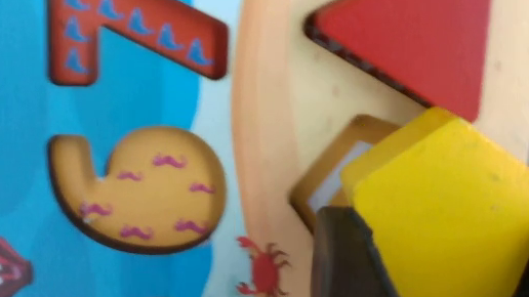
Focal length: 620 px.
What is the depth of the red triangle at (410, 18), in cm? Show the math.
Physical size ≈ 3.2 cm
Edges: (320, 8), (488, 27)
Size in the image = √((488 − 320)² + (27 − 8)²) = 169 px
Depth = focal length × physical size / size in the image = 620 × 3.2 / 169 = 11.7 cm
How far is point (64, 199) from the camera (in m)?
0.137
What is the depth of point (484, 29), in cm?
12.0
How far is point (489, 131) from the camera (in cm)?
12.6
